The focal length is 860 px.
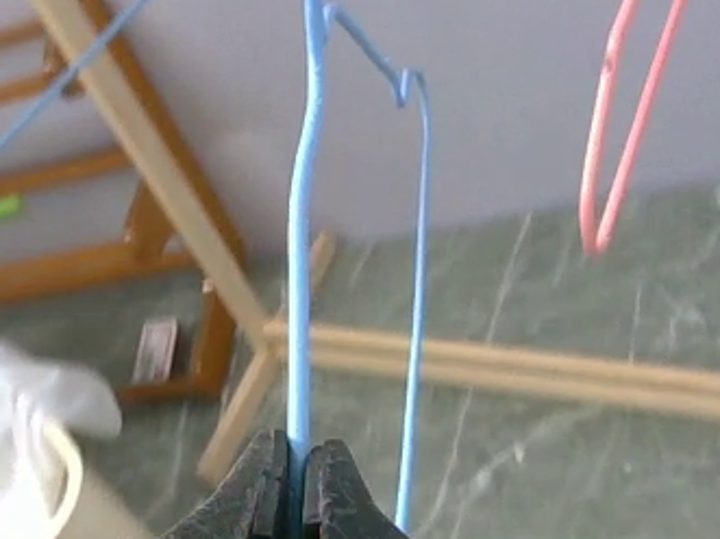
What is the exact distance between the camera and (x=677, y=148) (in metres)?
0.74

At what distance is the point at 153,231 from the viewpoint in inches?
27.21

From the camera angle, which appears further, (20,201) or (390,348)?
(20,201)

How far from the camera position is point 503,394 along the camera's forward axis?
0.67 metres

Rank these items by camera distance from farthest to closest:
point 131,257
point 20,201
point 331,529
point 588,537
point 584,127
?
point 20,201, point 584,127, point 131,257, point 588,537, point 331,529

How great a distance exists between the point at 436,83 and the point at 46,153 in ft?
1.19

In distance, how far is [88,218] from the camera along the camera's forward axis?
832 millimetres

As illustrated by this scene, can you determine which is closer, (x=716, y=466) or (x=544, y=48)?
(x=716, y=466)

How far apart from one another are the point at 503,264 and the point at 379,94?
0.18 m

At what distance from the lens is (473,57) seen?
697 mm

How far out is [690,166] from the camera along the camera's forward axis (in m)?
0.75

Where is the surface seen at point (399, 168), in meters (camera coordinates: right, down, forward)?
(0.035, -0.090, 0.785)

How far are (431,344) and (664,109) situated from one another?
0.27 metres

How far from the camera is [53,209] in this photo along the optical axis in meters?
0.82

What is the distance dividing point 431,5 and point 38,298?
1.766 feet

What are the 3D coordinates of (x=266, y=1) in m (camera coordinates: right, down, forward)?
(-0.073, -0.206, 0.679)

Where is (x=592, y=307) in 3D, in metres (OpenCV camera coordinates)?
(0.190, 0.032, 0.703)

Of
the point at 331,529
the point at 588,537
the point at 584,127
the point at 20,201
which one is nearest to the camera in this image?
the point at 331,529

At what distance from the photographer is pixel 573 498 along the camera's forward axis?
1.938 feet

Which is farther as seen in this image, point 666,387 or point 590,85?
point 590,85

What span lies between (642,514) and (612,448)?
0.06 m

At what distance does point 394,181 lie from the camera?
2.613 feet

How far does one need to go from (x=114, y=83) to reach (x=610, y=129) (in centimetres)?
40.5
